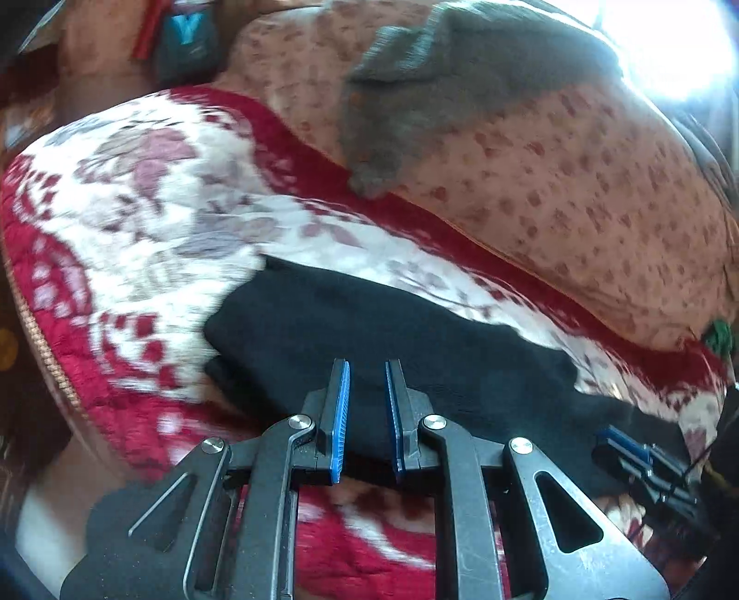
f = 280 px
**Which is farther from the spot the photo was taken from, the grey garment seen at x=415, y=101 or the black pants seen at x=369, y=350?
a: the black pants
b: the grey garment**
b

**Between the spot at x=348, y=95 and the spot at x=279, y=387, which is nearer the lens?
a: the spot at x=348, y=95
b: the spot at x=279, y=387**
b

**Please identify which of the spot at x=245, y=364 and the pink flowered quilt seen at x=577, y=184 is nearest the camera.
a: the spot at x=245, y=364
b: the pink flowered quilt seen at x=577, y=184**
a

**Judge whether the spot at x=245, y=449 lies more than 10 cm away from the camera.
a: No
b: Yes**
a

**Say the depth of the spot at x=276, y=141.
a: 29 cm
b: 42 cm**
b

**How far is the spot at x=388, y=274 from me, looking through this camera?
a: 8 cm
b: 30 cm
c: 15 cm**
b

